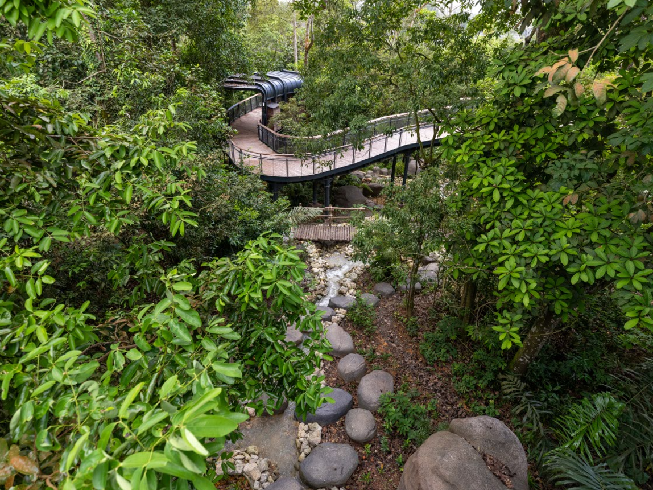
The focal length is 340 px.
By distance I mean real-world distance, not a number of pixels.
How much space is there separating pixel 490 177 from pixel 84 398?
3598 mm

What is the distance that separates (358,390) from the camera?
5.42m

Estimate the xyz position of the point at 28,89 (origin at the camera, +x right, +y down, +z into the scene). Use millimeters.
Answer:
(-4135, -2150, 4614)

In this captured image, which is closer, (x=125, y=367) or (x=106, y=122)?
(x=125, y=367)

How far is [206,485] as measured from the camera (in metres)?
0.92

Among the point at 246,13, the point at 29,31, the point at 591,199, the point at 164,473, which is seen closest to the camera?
the point at 164,473

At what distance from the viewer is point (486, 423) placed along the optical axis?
167 inches

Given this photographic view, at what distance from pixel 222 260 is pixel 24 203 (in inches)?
122

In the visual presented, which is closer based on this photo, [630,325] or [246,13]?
[630,325]

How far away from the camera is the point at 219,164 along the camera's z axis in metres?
6.18

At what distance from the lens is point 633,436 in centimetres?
368

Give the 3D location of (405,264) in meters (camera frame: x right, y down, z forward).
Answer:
(1.65, 0.42, 7.18)

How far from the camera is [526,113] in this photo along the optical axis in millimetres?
3687

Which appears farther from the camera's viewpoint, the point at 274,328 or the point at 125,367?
the point at 274,328

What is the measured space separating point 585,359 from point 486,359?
4.26 feet

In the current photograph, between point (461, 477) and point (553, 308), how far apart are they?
2.04 metres

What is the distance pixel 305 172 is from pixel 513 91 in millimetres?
8848

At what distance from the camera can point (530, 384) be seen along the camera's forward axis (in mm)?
5104

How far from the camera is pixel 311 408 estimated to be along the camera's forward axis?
2150 mm

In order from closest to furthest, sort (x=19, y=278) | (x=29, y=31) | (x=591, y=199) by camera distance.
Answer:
1. (x=29, y=31)
2. (x=19, y=278)
3. (x=591, y=199)

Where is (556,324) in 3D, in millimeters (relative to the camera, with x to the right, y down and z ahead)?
(3011, 1045, 4526)

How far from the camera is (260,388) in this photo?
89.0 inches

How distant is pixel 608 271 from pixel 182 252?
17.7 feet
